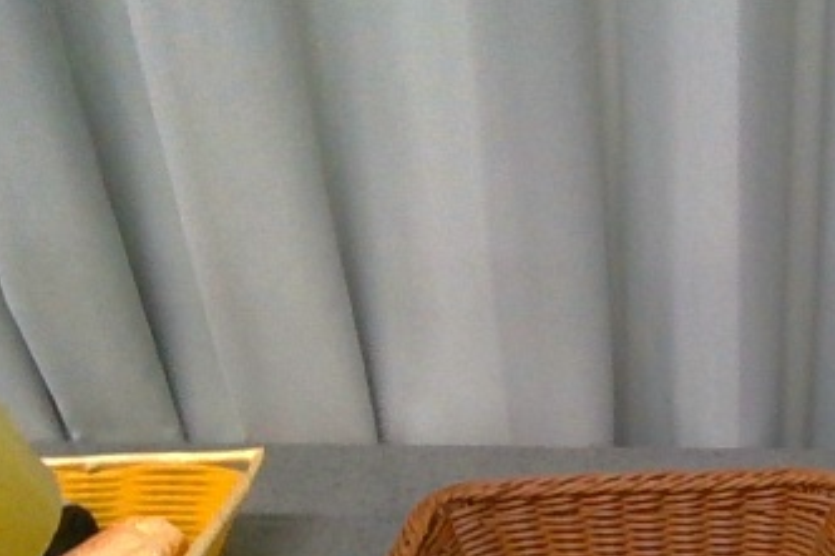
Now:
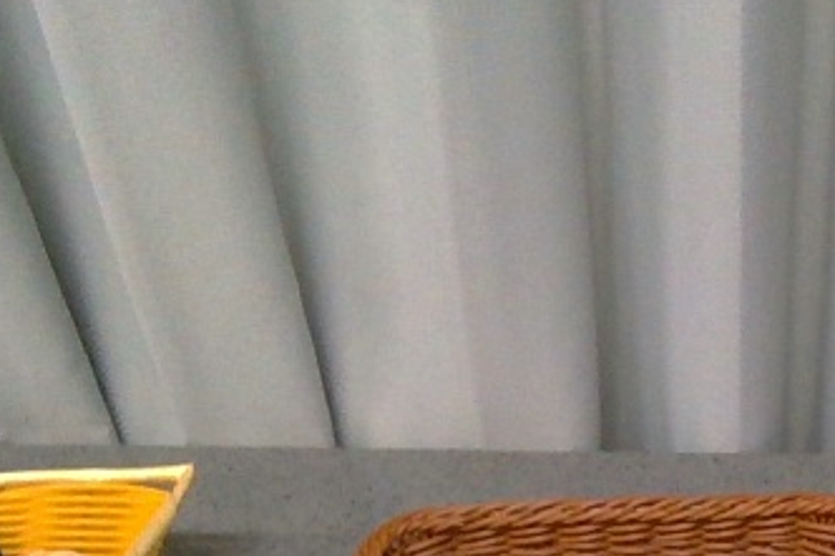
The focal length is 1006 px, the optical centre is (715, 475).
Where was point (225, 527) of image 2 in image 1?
[283, 509]
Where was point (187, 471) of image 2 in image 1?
[258, 454]
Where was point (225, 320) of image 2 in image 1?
[285, 328]
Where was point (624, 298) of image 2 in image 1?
[637, 308]
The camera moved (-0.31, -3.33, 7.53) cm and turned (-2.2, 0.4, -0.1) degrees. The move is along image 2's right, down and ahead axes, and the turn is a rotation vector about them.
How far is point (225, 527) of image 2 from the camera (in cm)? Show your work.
In image 1: (283, 509)
Lens distortion: small
Without the rotation = (283, 509) rotated by (2.2, -0.4, 0.1) degrees = (275, 470)
Parallax in y = 470 - 527 = -57 px
Pixels from centre = 470 - 475 = -5 px
Depth = (focal length * move down - pixels from centre * move ahead) / parallax = (1006 * (-3.33) - (-5) * 7.53) / (-57) = (-3349.98 - (-37.65)) / (-57) = -3312.33 / (-57) = 58.1 cm
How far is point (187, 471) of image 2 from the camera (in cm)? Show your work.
In image 1: (258, 454)
Lens distortion: small
Without the rotation = (258, 454) rotated by (2.2, -0.4, 0.1) degrees = (249, 414)
Parallax in x = 249 - 187 = 62 px
Pixels from centre = 249 - 715 = -466 px
Depth = (focal length * move right - pixels from centre * move ahead) / parallax = (1006 * (-0.31) - (-466) * 7.53) / 62 = (-311.86 - (-3508.98)) / 62 = 3197.12 / 62 = 51.6 cm
